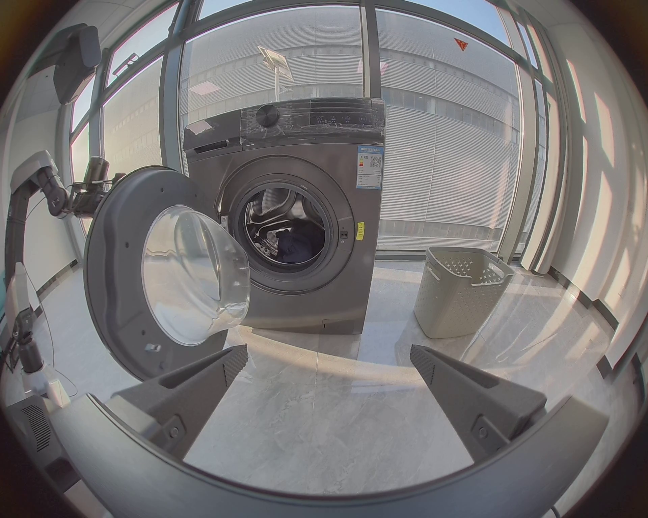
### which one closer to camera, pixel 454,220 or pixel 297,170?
pixel 297,170

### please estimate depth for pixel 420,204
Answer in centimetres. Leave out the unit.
115

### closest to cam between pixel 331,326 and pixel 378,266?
pixel 331,326

